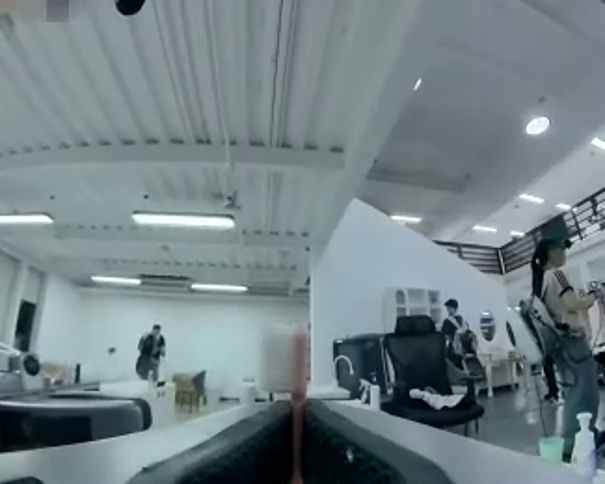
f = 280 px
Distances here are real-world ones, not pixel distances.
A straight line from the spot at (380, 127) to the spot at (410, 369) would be 1.80 m long.
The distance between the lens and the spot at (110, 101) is 1.81 m.
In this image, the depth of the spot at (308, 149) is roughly 2.47 m.
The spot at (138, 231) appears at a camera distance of 3.88 m.
